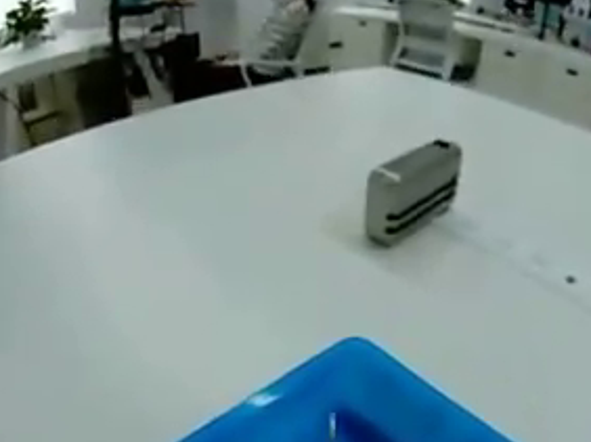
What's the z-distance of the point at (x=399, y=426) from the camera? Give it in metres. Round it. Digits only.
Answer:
0.20
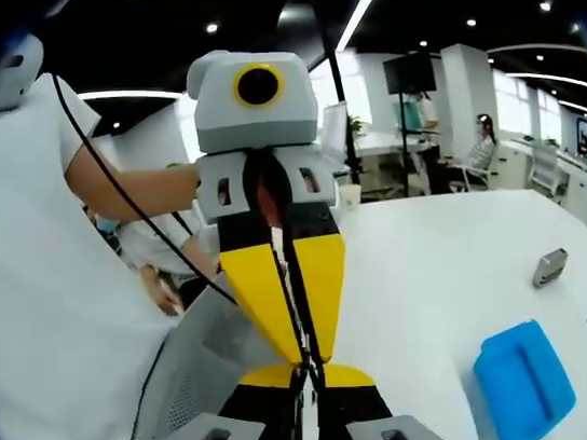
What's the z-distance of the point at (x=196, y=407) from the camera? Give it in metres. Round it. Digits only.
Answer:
0.17
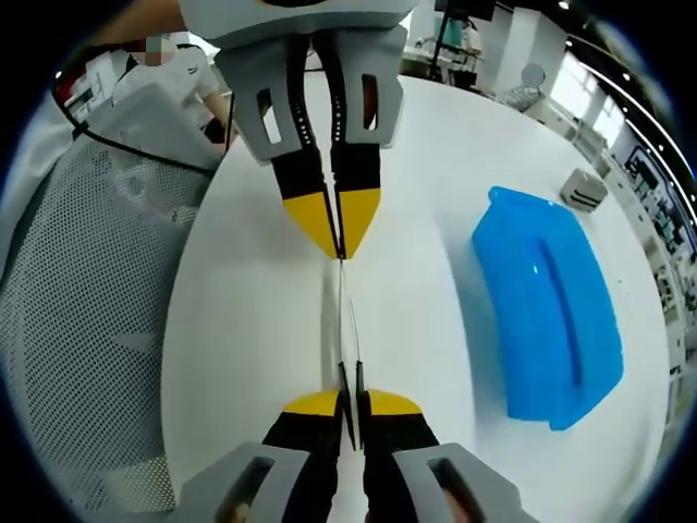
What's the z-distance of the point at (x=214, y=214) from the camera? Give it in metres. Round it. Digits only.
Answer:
0.18
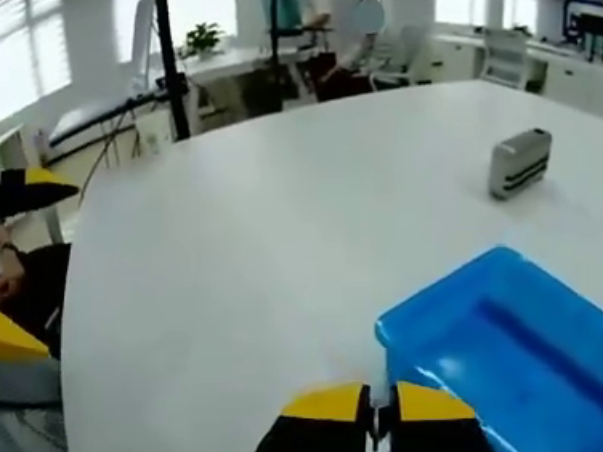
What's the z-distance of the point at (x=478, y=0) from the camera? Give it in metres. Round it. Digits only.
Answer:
4.31
